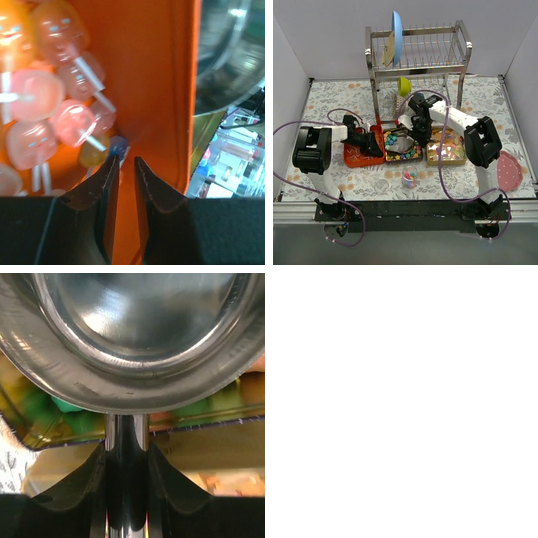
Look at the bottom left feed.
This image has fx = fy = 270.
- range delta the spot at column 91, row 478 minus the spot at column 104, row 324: -0.041 meters
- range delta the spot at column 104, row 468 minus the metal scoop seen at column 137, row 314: -0.029 meters
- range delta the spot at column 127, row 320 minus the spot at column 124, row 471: 0.029 meters
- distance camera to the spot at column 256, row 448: 0.142 meters
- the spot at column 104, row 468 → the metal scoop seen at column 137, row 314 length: 0.075 meters
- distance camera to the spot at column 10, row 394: 0.144 meters
